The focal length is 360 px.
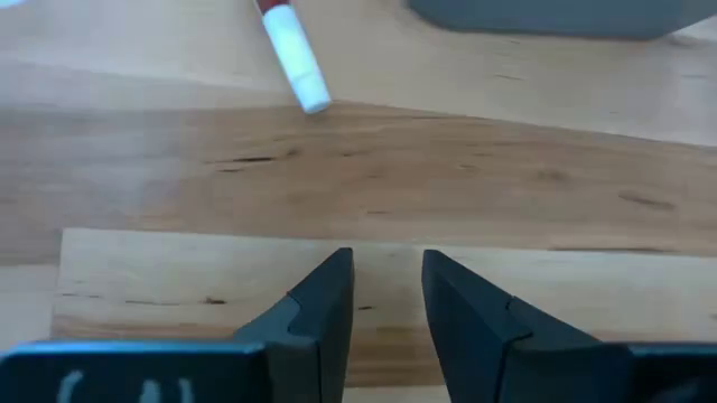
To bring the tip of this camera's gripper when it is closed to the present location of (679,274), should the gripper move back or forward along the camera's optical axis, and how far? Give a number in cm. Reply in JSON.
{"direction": "forward", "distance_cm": 2.1}

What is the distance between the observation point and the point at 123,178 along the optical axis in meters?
0.10

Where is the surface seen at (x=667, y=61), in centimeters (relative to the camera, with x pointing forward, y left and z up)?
(13.2, -11.2, 5.3)

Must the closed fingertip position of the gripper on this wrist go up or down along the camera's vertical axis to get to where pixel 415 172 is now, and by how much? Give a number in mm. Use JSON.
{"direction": "up", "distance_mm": 29}

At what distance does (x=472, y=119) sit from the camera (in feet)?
0.39

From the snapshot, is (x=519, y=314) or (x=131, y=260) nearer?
(x=519, y=314)

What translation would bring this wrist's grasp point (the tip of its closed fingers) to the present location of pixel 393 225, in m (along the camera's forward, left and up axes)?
(0.003, 0.000, 0.013)

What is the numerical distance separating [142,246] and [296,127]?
0.06 metres

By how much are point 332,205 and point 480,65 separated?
6.7cm

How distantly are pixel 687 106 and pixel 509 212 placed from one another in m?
0.08

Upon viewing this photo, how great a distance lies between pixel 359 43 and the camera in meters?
0.11

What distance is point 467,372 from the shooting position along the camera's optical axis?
0.07m

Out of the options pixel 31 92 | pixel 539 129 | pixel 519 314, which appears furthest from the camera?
pixel 539 129

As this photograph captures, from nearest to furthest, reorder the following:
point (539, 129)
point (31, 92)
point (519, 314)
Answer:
point (519, 314) < point (31, 92) < point (539, 129)

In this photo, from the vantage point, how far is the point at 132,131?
100 mm

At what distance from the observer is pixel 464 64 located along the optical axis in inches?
4.64

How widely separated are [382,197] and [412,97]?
33mm

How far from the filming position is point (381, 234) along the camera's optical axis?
0.11 meters

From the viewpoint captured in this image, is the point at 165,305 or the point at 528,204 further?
the point at 528,204

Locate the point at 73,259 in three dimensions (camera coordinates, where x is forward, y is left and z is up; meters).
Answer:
(0.097, 0.078, -0.015)

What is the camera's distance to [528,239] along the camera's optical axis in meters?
0.12

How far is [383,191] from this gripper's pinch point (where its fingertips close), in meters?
0.02

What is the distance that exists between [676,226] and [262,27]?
0.519ft

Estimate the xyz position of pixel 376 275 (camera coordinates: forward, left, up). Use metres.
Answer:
(0.111, -0.005, -0.022)

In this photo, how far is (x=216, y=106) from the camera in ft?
0.34

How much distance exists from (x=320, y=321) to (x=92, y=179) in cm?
8.0
